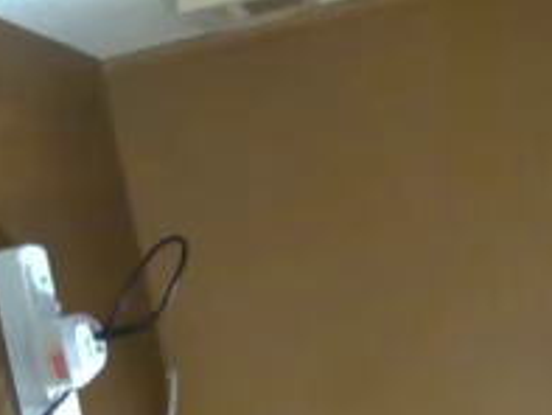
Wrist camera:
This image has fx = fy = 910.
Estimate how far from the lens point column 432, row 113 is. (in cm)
99.5 centimetres.

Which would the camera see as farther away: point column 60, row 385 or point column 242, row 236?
Point column 242, row 236.

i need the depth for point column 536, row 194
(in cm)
97.8 centimetres.

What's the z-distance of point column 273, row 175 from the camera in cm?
102.3 centimetres.

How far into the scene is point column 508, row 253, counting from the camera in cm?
98.2 centimetres.

